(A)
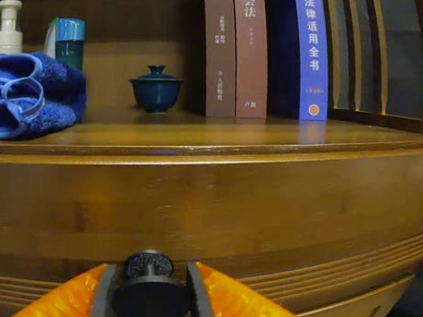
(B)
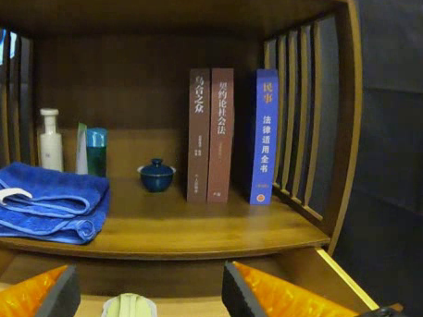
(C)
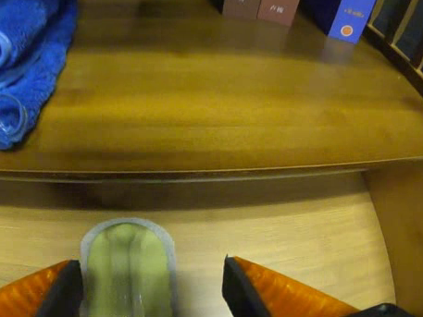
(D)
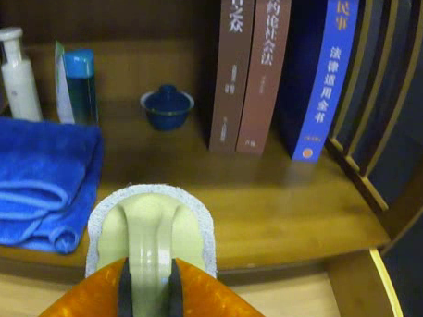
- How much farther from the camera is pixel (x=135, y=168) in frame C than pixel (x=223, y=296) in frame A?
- 0.041 metres.
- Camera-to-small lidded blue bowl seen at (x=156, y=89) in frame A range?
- 0.377 metres.
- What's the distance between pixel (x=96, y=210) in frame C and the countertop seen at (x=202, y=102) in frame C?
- 0.137 metres.
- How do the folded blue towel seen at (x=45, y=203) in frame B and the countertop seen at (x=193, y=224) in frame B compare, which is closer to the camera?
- The folded blue towel.
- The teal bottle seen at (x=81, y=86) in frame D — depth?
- 0.352 metres.
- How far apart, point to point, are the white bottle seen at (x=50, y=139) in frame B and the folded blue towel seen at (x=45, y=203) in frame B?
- 0.205 metres.
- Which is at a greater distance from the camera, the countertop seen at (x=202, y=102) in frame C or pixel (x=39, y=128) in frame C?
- The countertop seen at (x=202, y=102) in frame C.
